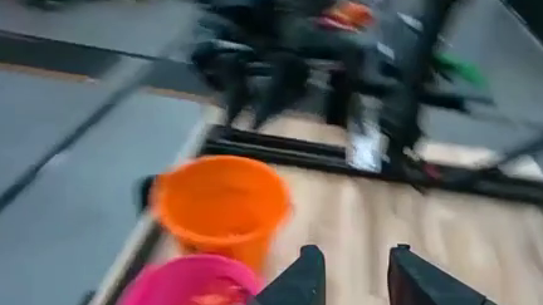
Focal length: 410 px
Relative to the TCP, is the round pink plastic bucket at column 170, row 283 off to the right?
No
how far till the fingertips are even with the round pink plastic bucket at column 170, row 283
Around 29.3cm to go.
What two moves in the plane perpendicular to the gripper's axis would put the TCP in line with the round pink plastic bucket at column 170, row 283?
It's 17.8cm left and 19.3cm down in the gripper's frame.
